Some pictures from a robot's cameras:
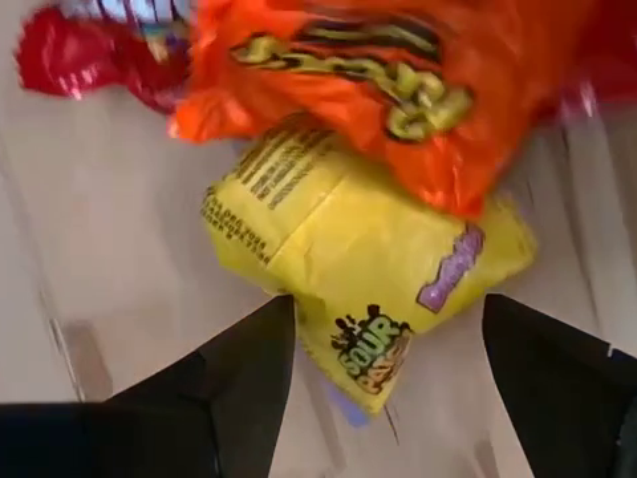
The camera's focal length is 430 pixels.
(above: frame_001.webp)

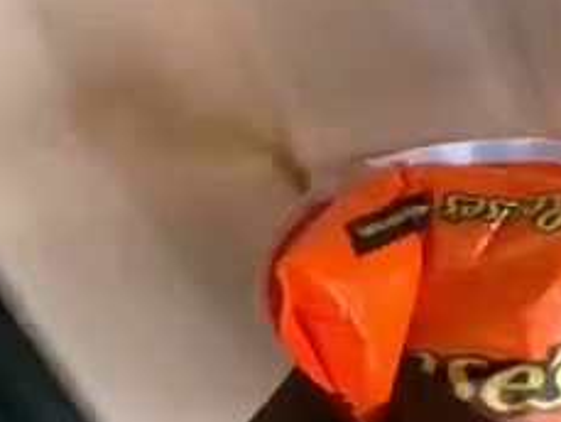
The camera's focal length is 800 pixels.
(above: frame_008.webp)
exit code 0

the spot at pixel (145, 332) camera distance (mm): 128
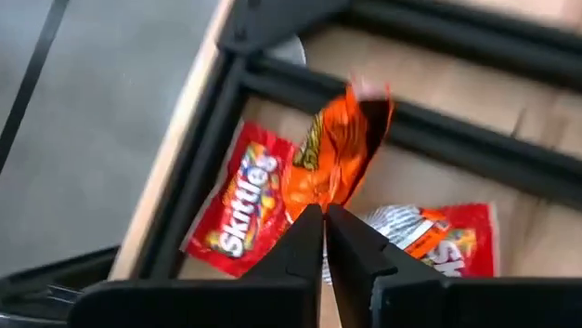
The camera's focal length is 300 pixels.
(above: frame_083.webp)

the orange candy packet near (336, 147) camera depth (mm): 132
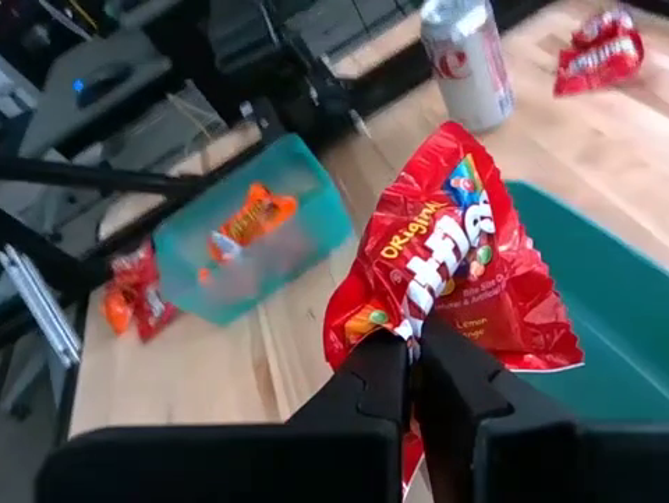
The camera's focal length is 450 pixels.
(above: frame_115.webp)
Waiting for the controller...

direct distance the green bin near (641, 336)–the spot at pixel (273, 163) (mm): 378
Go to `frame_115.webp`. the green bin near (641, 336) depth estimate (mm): 246
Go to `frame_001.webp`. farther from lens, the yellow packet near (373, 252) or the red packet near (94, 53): red packet
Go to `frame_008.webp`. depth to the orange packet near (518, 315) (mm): 99
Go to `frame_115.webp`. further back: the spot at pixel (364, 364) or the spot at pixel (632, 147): spot at pixel (632, 147)
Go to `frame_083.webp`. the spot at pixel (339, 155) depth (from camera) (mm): 132
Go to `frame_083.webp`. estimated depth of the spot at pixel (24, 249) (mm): 1269
